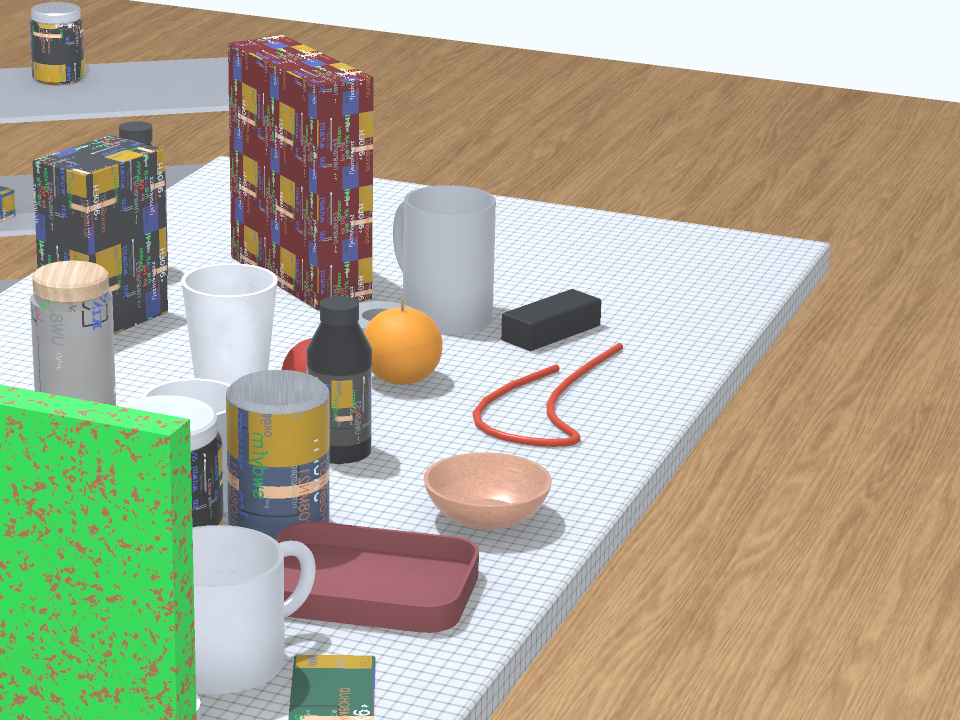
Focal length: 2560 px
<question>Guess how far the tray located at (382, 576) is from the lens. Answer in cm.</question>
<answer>180 centimetres.</answer>
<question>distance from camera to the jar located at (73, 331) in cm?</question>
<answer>193 centimetres.</answer>
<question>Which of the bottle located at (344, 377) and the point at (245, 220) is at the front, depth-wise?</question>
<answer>The bottle located at (344, 377).</answer>
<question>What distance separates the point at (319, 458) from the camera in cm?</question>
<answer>184 centimetres.</answer>
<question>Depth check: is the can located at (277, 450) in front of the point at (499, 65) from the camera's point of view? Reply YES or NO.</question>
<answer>YES.</answer>
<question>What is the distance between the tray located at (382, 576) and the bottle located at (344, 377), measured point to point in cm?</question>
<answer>21 centimetres.</answer>
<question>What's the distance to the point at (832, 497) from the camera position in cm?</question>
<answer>417 centimetres.</answer>
